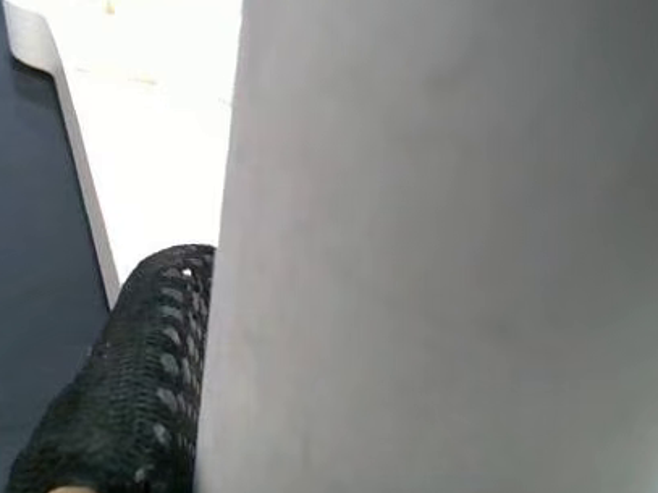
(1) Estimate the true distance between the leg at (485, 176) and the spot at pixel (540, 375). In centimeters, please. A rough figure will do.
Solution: 2 cm
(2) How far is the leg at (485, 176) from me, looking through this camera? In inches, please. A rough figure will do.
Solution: 2 in
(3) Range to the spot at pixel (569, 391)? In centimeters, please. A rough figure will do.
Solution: 6 cm
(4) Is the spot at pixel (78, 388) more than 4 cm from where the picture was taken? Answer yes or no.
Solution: Yes
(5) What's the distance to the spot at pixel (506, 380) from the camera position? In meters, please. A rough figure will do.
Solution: 0.06 m
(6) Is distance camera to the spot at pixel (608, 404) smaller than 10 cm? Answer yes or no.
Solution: Yes
